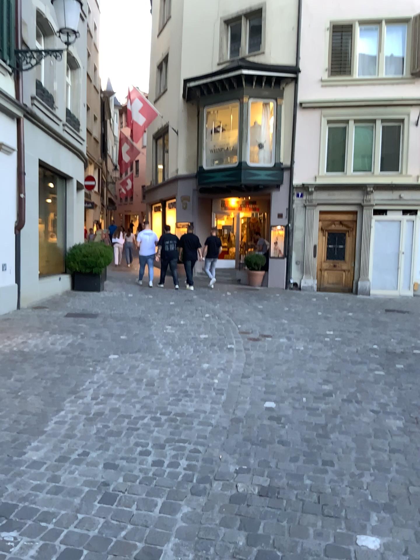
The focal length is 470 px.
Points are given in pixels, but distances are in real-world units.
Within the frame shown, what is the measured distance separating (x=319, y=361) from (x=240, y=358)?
822mm

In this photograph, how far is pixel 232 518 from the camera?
2148 mm

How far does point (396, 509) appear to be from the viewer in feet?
7.30

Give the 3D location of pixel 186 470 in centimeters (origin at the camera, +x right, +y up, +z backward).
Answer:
(-13, -108, -257)

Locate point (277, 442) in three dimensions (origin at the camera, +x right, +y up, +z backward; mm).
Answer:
(432, -1056, -2943)

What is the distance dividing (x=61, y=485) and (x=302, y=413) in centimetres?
178

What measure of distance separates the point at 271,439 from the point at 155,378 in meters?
1.50

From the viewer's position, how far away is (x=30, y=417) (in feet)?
10.4

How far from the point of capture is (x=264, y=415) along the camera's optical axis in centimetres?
338

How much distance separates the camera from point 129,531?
2.03 metres

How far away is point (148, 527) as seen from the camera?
207 cm

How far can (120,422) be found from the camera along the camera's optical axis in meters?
3.17

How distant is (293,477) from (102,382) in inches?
78.5

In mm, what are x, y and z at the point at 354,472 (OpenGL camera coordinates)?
(796, -1089, -2566)

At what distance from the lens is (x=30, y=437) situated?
2887mm

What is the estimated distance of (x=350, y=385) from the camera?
13.4 feet
